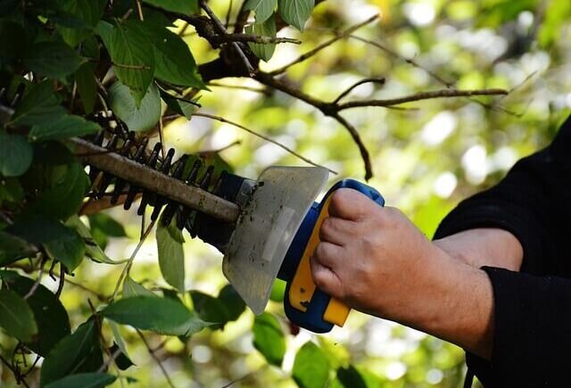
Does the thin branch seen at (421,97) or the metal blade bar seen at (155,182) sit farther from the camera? The thin branch.
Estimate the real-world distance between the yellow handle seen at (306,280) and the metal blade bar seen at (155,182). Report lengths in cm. 17.4 cm.
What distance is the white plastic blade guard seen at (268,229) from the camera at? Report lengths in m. 1.320 m.
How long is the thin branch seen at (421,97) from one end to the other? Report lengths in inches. 6.7 in.
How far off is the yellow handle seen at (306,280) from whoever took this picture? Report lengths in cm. 134.9 cm.
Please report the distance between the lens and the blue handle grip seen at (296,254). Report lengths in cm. 136.5 cm.
